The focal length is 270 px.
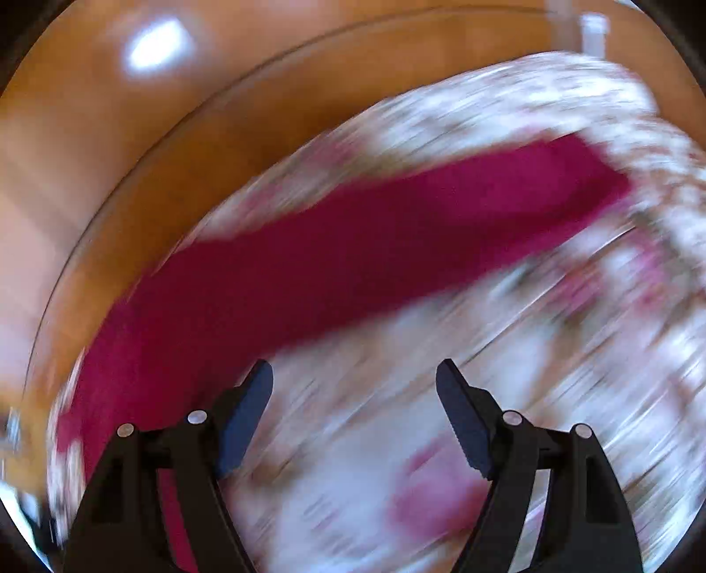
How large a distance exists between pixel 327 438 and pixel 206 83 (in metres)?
0.439

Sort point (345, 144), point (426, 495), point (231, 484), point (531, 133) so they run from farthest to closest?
point (345, 144), point (531, 133), point (231, 484), point (426, 495)

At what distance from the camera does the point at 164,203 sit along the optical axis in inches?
14.15

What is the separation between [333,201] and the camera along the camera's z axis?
0.219m

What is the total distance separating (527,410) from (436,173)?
178mm

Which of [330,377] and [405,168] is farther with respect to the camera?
[405,168]

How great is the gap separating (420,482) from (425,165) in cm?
22.0

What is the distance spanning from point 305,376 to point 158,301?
222 millimetres

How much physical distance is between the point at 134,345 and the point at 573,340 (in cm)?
38.0

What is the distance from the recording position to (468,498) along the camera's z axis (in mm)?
87

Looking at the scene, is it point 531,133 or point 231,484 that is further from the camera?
point 531,133

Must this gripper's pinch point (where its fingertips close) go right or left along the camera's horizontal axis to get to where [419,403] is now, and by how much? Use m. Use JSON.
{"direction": "right", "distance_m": 0.031}

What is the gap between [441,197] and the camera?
182mm

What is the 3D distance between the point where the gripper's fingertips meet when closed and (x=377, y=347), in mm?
20

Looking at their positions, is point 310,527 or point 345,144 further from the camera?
point 345,144

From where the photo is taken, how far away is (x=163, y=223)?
383mm

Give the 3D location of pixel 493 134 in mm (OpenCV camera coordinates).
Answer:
(131, -149, 193)

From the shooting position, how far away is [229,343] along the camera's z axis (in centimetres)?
18.6

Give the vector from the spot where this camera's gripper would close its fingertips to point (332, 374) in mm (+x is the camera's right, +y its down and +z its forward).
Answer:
(-11, 6, 13)

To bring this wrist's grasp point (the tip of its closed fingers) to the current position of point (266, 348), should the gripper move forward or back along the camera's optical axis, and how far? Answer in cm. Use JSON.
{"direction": "forward", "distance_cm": 4.1}

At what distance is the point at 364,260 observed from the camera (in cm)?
18.0

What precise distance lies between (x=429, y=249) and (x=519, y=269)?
2.28 inches

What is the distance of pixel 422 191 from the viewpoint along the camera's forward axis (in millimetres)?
191

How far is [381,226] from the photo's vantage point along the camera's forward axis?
0.188 meters

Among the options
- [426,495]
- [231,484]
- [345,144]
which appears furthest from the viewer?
[345,144]

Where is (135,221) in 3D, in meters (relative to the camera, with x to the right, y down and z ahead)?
(-0.379, -0.130, 0.351)

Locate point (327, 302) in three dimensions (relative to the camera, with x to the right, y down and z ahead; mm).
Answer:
(-16, 4, 173)
